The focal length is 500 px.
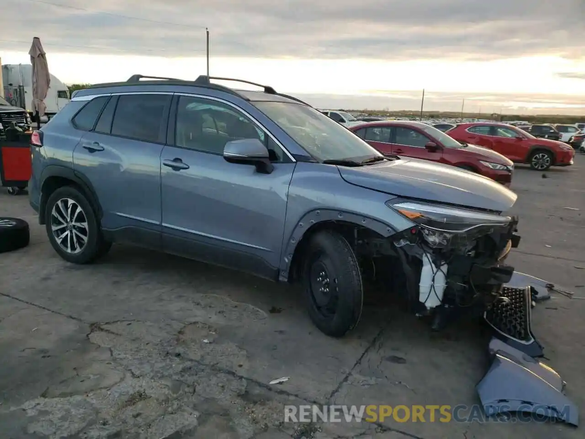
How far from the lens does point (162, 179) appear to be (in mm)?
4418

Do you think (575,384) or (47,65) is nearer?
(575,384)

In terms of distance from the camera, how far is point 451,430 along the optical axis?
2.82m

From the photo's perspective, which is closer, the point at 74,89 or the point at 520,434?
the point at 520,434

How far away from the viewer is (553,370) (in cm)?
343

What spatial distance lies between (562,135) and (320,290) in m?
31.4

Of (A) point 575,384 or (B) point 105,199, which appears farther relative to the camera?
(B) point 105,199

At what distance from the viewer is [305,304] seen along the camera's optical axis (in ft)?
13.7

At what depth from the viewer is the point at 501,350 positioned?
3451mm

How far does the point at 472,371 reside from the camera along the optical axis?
346 cm

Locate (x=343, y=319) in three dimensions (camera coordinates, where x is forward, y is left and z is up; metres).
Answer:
(3.61, -0.37, -0.73)

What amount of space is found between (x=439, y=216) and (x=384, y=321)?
1303mm

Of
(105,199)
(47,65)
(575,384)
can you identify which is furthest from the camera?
(47,65)

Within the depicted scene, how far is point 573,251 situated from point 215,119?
202 inches

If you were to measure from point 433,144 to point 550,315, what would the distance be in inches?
286

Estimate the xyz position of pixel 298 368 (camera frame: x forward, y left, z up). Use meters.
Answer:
(3.39, -0.04, -1.02)

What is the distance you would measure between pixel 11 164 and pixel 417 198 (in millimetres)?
8068

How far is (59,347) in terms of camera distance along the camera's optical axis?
3557 millimetres

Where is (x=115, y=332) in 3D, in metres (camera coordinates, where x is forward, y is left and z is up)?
(3.83, 1.37, -0.87)

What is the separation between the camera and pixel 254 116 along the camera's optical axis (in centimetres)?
407

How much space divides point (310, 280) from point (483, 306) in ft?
4.19

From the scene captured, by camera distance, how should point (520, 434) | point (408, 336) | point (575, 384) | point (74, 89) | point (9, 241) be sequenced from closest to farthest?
1. point (520, 434)
2. point (575, 384)
3. point (408, 336)
4. point (9, 241)
5. point (74, 89)

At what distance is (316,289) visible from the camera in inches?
151
